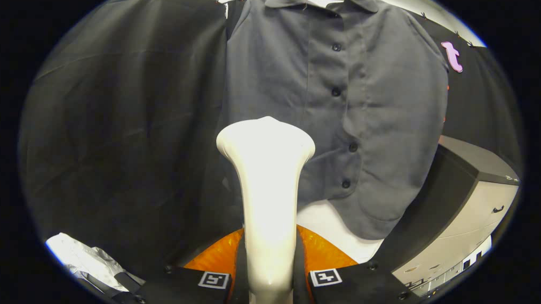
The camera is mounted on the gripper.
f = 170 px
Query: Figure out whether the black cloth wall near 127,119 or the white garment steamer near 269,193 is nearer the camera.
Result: That would be the white garment steamer.
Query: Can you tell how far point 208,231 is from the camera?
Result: About 99.9 cm from the camera.
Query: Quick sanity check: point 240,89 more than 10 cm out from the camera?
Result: Yep
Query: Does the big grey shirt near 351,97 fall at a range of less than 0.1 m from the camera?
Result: Nope
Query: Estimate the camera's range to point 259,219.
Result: Somewhere near 10.7 cm.
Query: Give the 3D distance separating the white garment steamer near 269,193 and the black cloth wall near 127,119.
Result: ~67.7 cm
